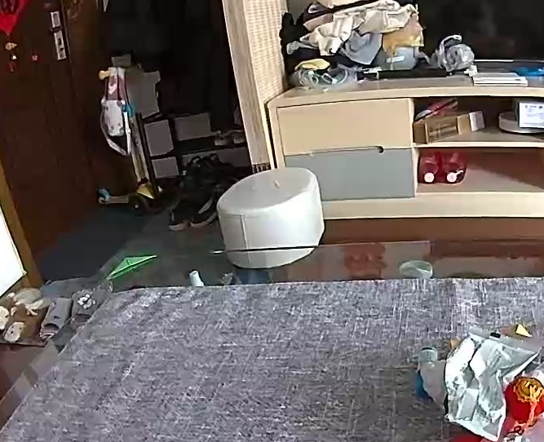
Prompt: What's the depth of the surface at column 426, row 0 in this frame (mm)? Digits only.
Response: 1758

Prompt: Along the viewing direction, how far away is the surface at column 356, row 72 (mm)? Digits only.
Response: 1831

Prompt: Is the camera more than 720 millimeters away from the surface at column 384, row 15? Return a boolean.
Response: True

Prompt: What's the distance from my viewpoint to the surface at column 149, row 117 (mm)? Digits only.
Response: 2302

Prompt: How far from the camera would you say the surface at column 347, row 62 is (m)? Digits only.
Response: 1.833

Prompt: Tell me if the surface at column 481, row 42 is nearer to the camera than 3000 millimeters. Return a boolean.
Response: True

